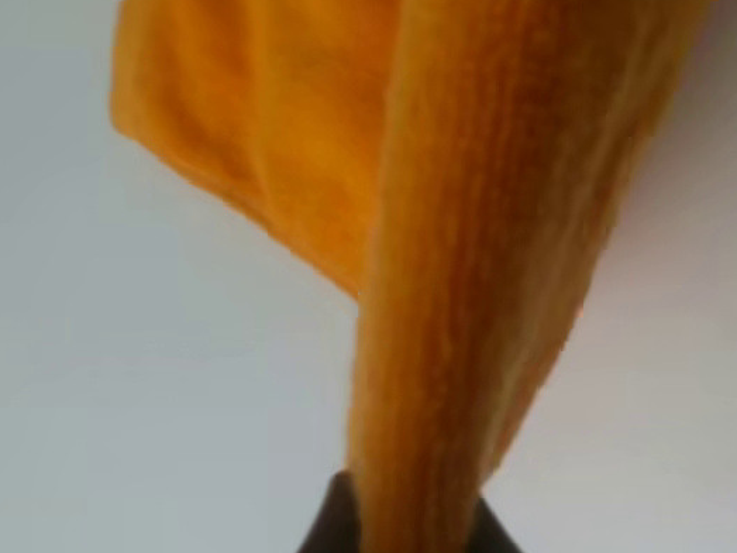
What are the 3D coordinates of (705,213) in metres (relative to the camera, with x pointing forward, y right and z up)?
(0.228, 0.088, 0.016)

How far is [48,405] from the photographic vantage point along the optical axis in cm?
38.6

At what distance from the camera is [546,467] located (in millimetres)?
260

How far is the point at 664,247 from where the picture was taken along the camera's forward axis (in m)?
0.234

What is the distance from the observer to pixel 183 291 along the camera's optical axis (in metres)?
0.332

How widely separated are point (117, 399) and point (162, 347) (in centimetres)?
3.8

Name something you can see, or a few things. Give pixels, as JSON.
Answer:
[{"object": "towel", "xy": [469, 239]}]

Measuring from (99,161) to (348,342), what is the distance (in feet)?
0.441

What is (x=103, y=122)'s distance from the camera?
1.125ft

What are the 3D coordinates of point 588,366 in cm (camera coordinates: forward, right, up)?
(24.9, 6.4, -2.6)

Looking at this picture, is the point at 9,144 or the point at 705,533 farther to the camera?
the point at 9,144

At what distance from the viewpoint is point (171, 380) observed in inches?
13.45

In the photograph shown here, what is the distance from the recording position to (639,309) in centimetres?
24.0

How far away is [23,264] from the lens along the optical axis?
0.382m

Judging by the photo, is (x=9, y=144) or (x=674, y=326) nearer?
(x=674, y=326)

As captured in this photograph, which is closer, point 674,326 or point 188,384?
point 674,326

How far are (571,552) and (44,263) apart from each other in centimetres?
24.9

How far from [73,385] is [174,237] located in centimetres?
9.3
